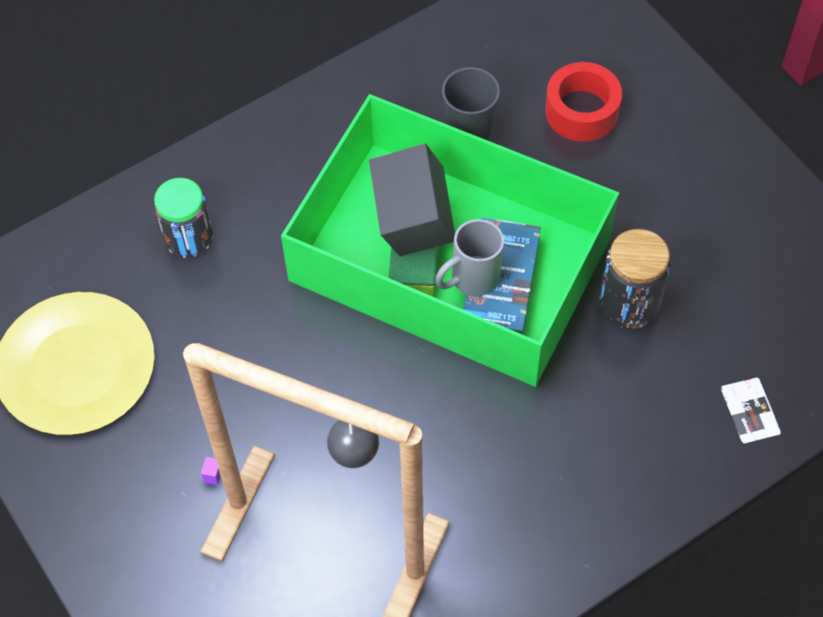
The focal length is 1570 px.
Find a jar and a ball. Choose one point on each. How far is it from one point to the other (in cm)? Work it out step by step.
Jar: at (183, 218), depth ≈ 213.3 cm
Ball: at (351, 445), depth ≈ 167.3 cm
Gap across the image ≈ 36.5 cm
Depth gap = 213.3 − 167.3 = 46.0 cm
Distance = √(gap across the image² + depth gap²) = √(36.5² + 46.0²) = 58.7 cm
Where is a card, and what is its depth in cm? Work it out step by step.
Pixel: (751, 410)
Opposite edges: (739, 382), (761, 438)
Apparent span = √((761 − 739)² + (438 − 382)²) = 60 px
True span ≈ 8.3 cm
Distance = focal length × true span / apparent span = 1570 × 8.3 / 60 = 217.2 cm
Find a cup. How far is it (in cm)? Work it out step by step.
Pixel: (471, 100)
Opposite edges: (461, 130), (476, 68)
Apparent span = √((476 − 461)² + (130 − 68)²) = 64 px
True span ≈ 9.4 cm
Distance = focal length × true span / apparent span = 1570 × 9.4 / 64 = 230.6 cm
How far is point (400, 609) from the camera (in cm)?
195.8
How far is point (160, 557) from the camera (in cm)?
200.8
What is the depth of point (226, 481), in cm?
194.6
